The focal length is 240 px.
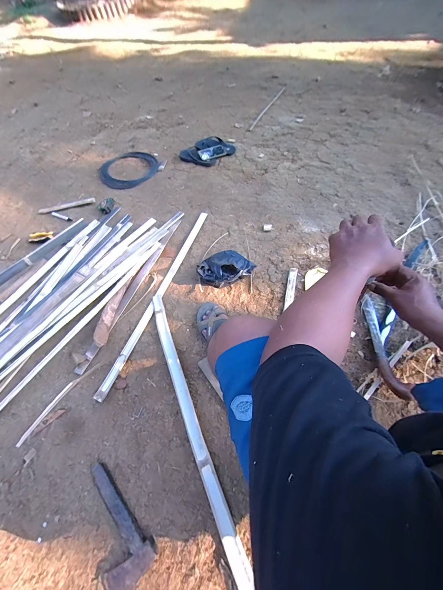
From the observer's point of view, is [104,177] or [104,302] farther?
[104,177]

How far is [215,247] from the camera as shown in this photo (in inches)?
43.31

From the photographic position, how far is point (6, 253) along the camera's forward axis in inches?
44.64

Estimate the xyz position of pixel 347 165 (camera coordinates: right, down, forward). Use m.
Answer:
(0.737, -0.766, 1.405)

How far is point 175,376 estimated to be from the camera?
780 millimetres

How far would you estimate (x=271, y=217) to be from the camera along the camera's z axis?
116.6cm

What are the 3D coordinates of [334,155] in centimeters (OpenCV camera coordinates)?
(69.5, -87.4, 148.1)

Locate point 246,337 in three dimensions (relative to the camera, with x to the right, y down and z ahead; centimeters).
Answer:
(3.5, 6.1, 35.6)

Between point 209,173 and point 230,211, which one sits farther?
point 209,173

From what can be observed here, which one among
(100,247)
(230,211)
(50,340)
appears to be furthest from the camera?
(230,211)

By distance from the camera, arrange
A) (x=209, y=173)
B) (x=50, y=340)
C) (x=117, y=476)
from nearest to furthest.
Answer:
(x=117, y=476) → (x=50, y=340) → (x=209, y=173)

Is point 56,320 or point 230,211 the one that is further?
point 230,211

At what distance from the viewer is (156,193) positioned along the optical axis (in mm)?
1336

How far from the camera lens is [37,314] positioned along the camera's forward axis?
2.883 feet

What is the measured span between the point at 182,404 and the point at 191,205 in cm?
95.9

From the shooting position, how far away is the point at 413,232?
3.491 feet

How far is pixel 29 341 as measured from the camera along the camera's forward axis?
2.805ft

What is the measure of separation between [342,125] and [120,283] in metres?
1.980

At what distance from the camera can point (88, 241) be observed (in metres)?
1.066

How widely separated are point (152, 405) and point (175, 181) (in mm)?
1178

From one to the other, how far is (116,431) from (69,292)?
529 mm

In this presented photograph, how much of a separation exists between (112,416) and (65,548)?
285 mm

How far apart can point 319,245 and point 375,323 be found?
0.405 metres
